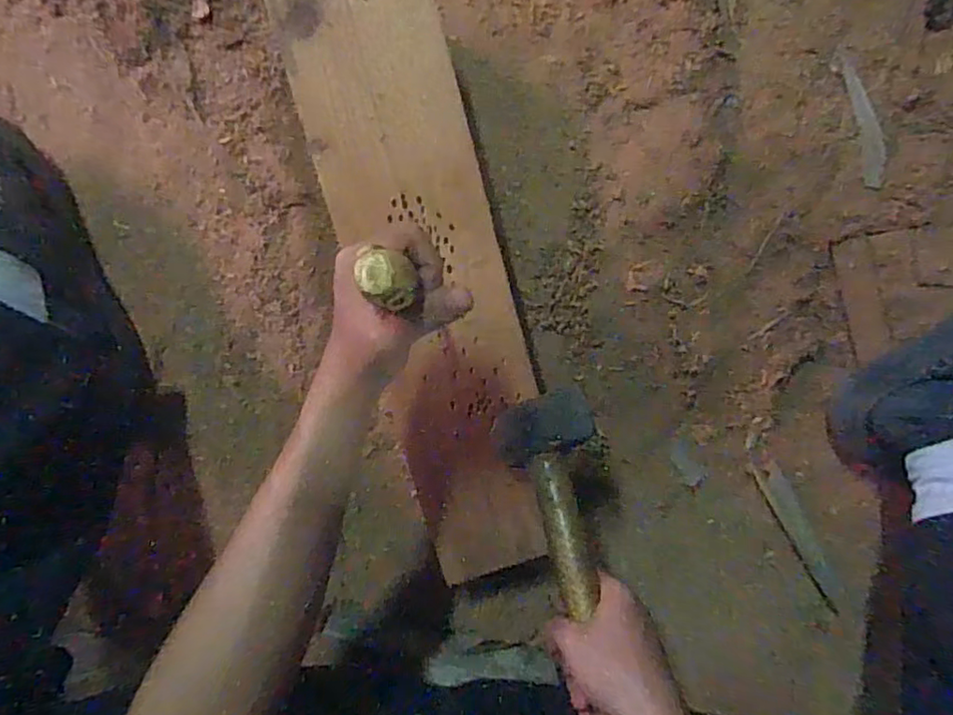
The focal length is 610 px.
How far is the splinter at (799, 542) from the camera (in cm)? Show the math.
Edges: (763, 468), (837, 614)
Physical size ~ 16.2 cm
Size in the image = sqrt((837 - 763)**2 + (614 - 468)**2) = 164 px
Distance = focal length * physical size / size in the image = 610 * 16.2 / 164 = 60.3 cm
